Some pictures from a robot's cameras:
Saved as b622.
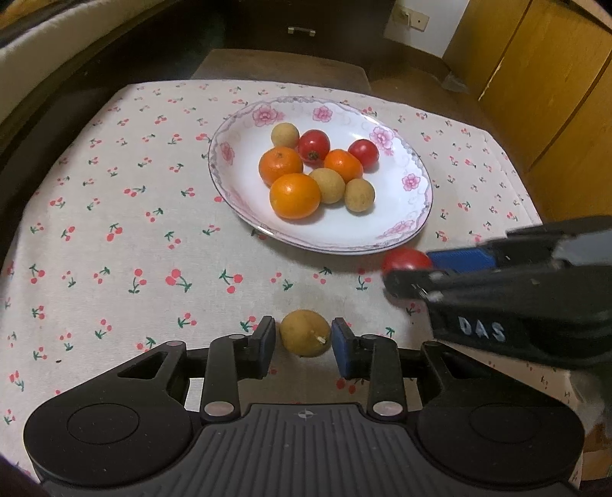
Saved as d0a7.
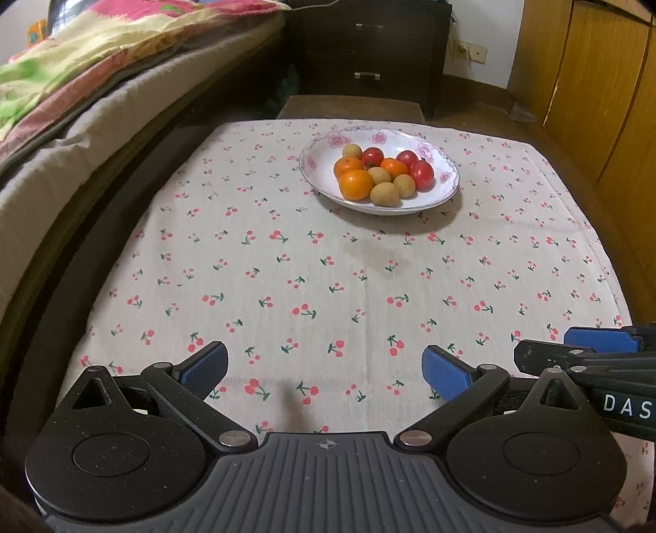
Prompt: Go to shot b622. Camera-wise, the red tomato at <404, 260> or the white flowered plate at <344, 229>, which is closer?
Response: The red tomato.

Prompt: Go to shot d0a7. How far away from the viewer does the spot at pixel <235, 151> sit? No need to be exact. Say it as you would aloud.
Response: Four hundred thirteen millimetres.

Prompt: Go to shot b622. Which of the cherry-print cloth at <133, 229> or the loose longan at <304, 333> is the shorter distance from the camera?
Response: The loose longan.

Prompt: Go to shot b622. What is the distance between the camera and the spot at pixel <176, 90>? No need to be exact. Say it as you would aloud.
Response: Two hundred ninety-one millimetres.

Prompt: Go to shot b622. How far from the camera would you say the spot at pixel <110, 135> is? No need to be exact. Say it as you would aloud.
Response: Two hundred thirty-four millimetres.

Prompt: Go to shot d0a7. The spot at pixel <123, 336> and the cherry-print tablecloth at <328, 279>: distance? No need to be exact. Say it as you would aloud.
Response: One hundred ninety-six millimetres.

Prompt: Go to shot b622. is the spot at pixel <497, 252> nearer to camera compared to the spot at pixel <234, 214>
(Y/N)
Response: Y.

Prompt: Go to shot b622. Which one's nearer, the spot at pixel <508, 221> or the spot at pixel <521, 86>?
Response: The spot at pixel <508, 221>.

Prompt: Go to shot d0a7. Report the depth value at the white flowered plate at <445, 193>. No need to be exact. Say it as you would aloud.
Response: Three hundred eight millimetres.

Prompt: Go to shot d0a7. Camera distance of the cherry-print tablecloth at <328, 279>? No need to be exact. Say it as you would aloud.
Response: Two hundred seventy-three millimetres.

